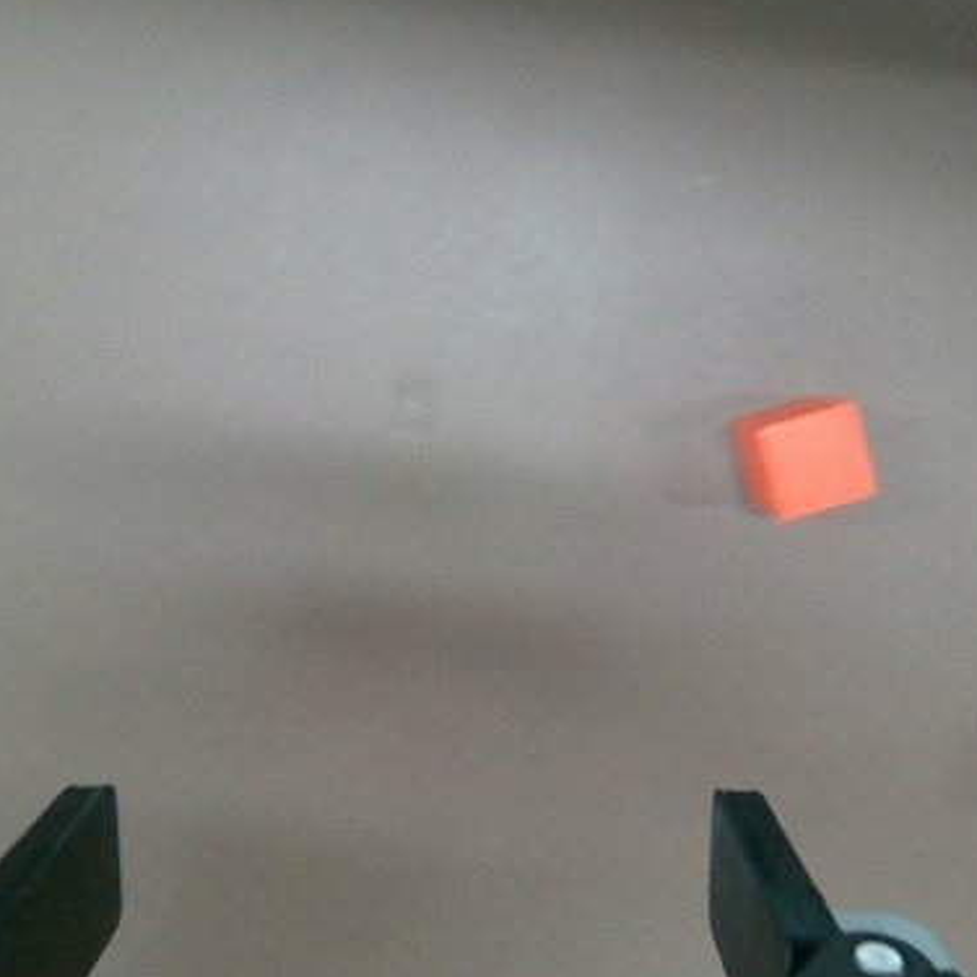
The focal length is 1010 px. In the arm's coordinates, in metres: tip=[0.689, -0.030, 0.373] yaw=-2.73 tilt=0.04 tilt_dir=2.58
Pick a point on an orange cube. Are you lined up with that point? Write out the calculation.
Orange cube: at (804, 453)
Spot straight below the gripper: (448, 464)
Gap right in the image ≈ 0.178 m
Gap up in the image ≈ 0.010 m
Image right, in the arm's axes = (cos(yaw), sin(yaw)) = (cos(-2.73), sin(-2.73)) = (-0.916, -0.400)
Image up, in the arm's axes = (-sin(yaw), cos(yaw)) = (0.400, -0.916)
Move = gap right × image right + gap up × image up = 0.178 × (-0.916, -0.400) + 0.010 × (0.400, -0.916) = (-0.159, -0.080) m
Goal = tip + move = (0.689, -0.030) + (-0.159, -0.080) = (0.530, -0.110) m
Length of the move = √((-0.159)² + (-0.080)²) = 0.178 m
Lined up (within 0.02 m)? 0.178 ≥ 0.02, so no
